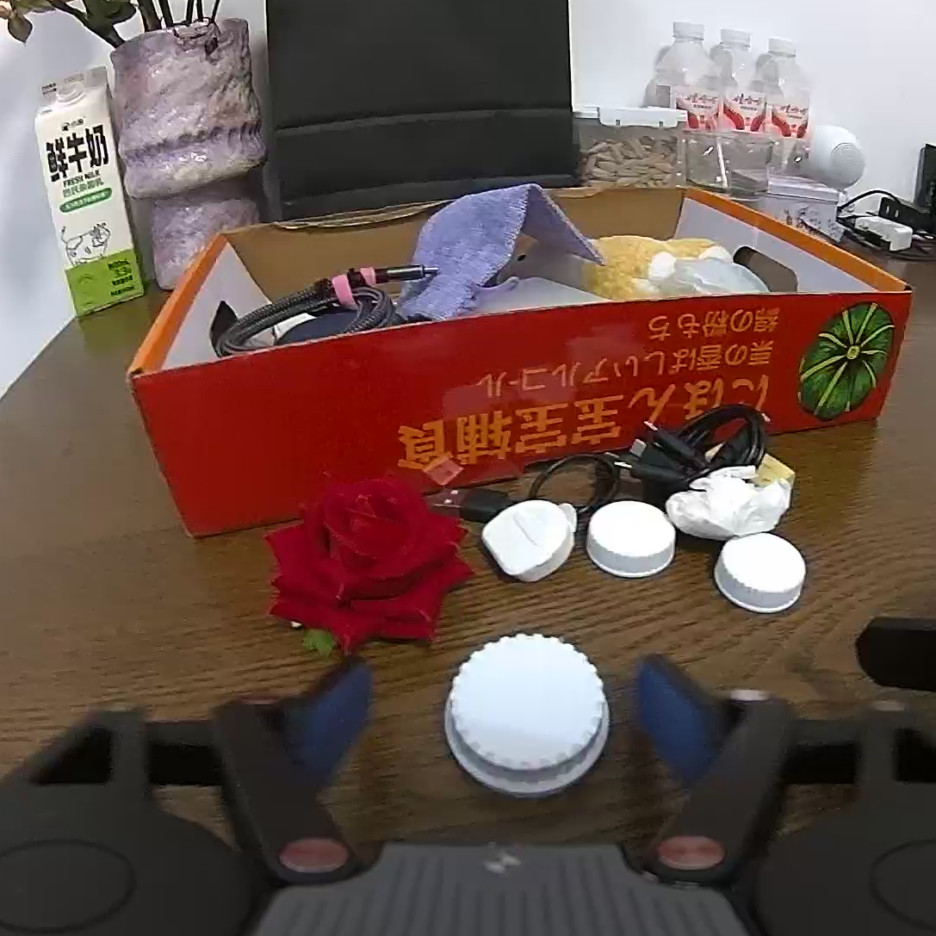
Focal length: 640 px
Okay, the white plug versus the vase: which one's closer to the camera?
white plug
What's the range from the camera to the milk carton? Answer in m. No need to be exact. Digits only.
0.44
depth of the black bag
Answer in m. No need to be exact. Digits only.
0.43
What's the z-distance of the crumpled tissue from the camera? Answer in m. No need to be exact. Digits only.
0.20
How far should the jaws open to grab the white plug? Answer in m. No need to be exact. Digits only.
0.03
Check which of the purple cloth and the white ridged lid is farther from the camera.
purple cloth
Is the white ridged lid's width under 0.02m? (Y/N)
N
